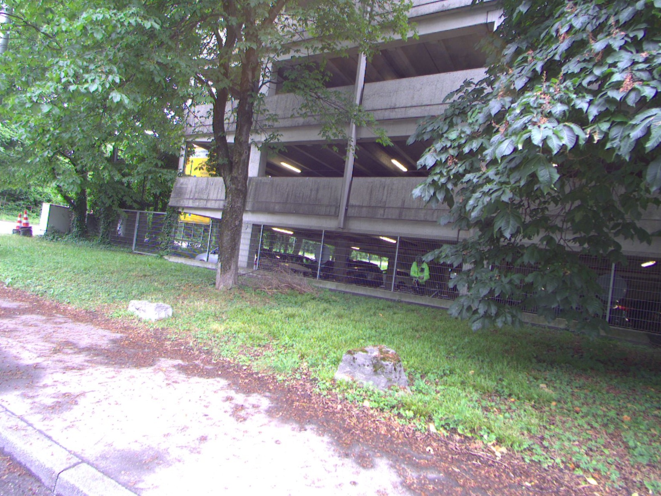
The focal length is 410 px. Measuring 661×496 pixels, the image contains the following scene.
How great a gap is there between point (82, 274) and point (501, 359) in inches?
370

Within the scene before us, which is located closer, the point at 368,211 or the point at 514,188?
the point at 514,188

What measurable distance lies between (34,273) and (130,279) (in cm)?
210

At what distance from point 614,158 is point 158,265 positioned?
12.9m

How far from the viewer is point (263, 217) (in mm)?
14373

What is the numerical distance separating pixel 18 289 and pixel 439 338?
7.66 meters

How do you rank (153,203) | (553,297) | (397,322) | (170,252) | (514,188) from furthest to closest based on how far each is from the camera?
(153,203) → (170,252) → (397,322) → (553,297) → (514,188)

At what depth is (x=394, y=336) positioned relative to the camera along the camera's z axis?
6.29 meters

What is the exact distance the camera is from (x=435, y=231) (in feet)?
37.4

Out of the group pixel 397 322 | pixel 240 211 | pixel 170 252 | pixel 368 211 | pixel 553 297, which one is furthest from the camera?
pixel 170 252

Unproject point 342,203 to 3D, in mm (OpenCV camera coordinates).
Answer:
(343, -1317, 12518)

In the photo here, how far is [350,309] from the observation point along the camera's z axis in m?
8.23

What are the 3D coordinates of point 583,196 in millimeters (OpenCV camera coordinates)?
(2349, -452, 3905)

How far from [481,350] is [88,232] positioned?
19656mm

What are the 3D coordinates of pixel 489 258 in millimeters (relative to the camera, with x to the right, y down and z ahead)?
(2054, 130, 5370)

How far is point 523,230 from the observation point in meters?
3.47

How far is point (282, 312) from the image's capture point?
715cm

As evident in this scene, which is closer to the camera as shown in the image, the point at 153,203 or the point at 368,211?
the point at 368,211

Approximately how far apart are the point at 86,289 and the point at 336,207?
727 cm

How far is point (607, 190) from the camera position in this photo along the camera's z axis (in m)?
3.57

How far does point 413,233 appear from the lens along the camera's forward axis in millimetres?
11695

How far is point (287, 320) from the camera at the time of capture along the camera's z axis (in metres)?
6.82

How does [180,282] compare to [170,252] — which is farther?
[170,252]
